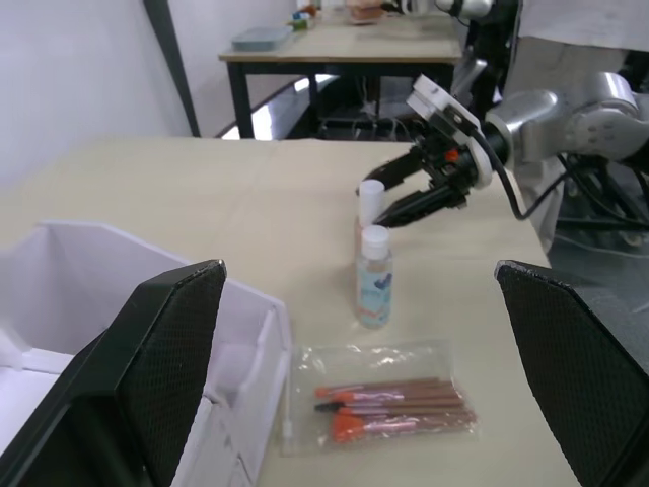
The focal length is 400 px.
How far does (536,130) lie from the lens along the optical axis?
359 mm

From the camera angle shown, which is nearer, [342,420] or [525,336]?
[525,336]

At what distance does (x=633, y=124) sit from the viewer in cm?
34.3

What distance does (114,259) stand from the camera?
305mm

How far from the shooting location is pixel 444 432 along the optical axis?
296 millimetres

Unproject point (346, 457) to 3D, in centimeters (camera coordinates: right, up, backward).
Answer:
(1.8, -16.0, -28.8)

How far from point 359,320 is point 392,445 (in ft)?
0.41

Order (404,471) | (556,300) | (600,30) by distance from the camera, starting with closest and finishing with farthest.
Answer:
1. (556,300)
2. (404,471)
3. (600,30)

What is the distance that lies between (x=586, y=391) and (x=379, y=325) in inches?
12.55

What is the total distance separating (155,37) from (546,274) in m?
1.31

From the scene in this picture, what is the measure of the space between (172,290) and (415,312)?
350 mm

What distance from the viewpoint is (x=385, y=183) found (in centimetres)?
41.5

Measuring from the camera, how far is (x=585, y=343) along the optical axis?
6.8 cm

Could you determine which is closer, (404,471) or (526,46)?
(404,471)

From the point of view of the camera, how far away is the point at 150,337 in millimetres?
64

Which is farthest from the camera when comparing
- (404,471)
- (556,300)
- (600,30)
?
(600,30)

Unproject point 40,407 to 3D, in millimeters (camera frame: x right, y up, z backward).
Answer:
(-40, -24, -56)

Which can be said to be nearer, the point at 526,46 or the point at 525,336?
the point at 525,336

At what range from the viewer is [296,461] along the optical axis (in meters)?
0.29

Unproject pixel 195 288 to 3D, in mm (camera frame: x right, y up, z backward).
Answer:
(-26, -10, -82)

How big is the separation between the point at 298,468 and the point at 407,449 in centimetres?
8.0

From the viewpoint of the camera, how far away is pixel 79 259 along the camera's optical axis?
0.31m

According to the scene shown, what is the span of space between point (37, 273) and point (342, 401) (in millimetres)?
252
